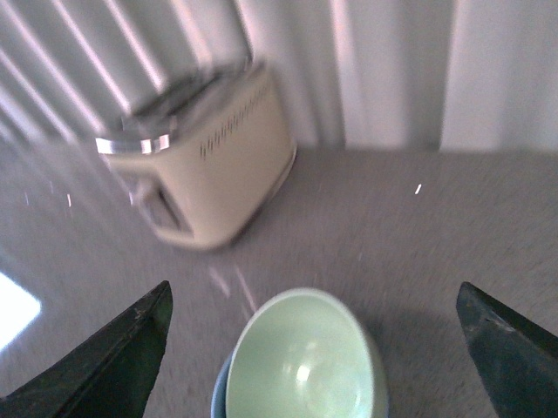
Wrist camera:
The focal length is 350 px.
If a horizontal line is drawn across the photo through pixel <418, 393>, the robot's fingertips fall above it.
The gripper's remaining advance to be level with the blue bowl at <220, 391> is 3 in.
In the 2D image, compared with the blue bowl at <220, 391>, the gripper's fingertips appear higher.
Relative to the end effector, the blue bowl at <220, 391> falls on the left.
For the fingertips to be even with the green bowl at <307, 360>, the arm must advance 4 in.
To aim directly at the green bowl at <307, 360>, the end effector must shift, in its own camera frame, down.
